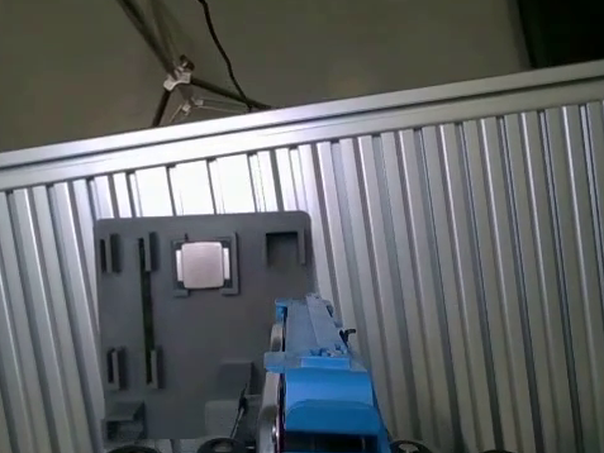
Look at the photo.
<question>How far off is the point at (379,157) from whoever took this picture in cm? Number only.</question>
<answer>49.2</answer>
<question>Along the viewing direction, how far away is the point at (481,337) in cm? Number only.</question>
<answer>48.9</answer>
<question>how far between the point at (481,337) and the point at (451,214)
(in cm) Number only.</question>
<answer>12.2</answer>
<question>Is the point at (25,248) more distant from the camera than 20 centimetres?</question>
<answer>Yes</answer>
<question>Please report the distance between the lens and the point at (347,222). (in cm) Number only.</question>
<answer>48.5</answer>
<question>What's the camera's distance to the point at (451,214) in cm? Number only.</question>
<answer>49.4</answer>
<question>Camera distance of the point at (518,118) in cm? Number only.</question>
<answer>50.0</answer>
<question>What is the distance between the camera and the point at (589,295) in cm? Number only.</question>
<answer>49.7</answer>
